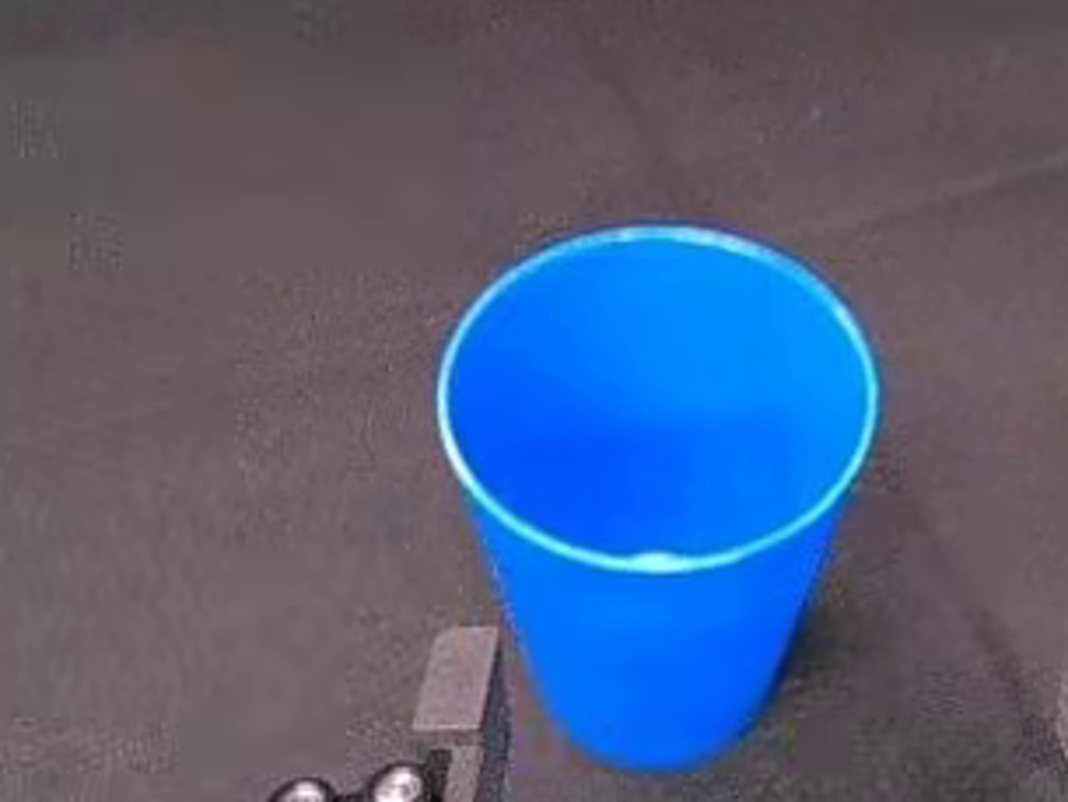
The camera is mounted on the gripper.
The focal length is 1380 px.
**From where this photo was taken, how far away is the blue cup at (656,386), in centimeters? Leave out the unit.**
24.4

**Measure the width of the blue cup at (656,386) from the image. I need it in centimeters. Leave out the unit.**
5.9

